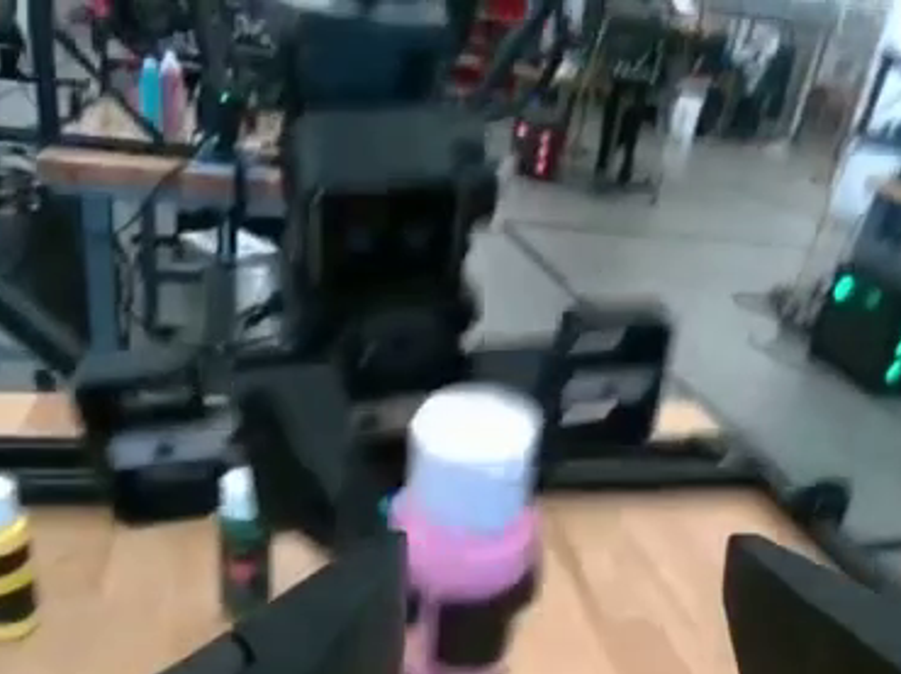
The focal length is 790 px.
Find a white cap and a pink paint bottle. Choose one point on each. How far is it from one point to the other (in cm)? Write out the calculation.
White cap: pixel (473, 434), depth ≈ 17.0 cm
Pink paint bottle: pixel (463, 514), depth ≈ 16.8 cm
Difference across the image ≈ 1.7 cm
Depth difference = 17.0 − 16.8 = 0.2 cm
Total distance = √(difference across the image² + depth difference²) = √(1.7² + 0.2²) = 1.7 cm
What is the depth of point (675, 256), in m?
5.124
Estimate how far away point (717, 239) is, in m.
5.581
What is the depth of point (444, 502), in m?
0.168
